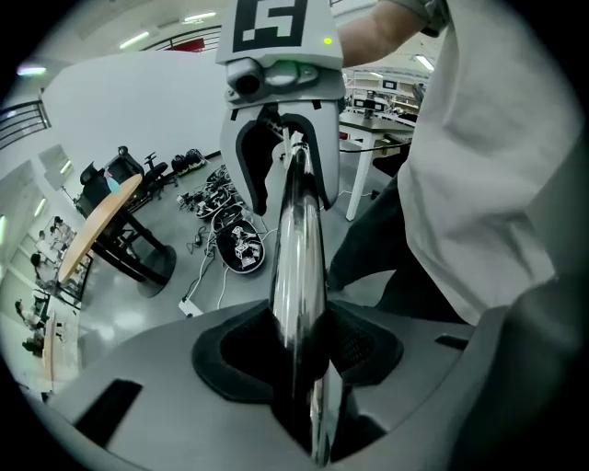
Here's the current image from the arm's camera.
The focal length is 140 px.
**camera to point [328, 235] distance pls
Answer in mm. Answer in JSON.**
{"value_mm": 1121}

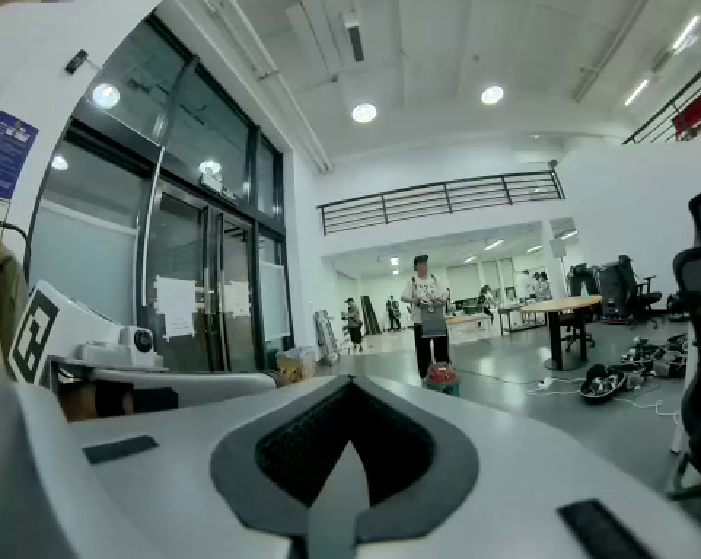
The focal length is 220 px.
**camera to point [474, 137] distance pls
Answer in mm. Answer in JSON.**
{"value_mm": 4663}

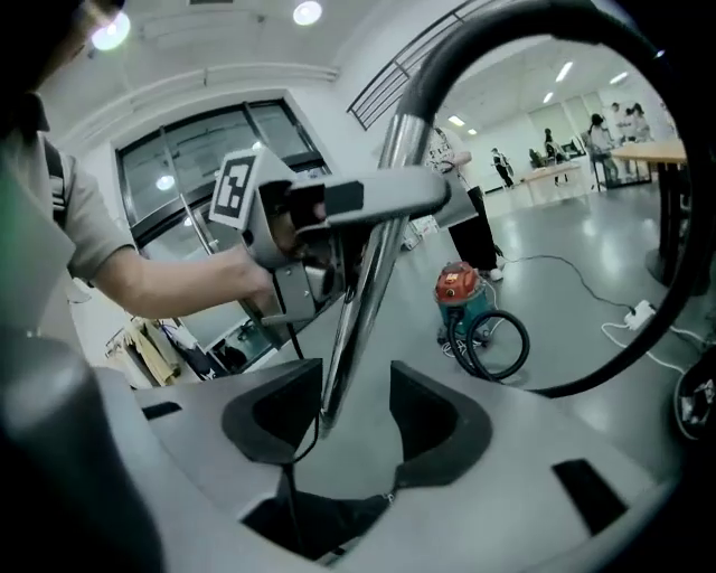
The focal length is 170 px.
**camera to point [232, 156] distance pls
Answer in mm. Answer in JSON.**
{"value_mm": 107}

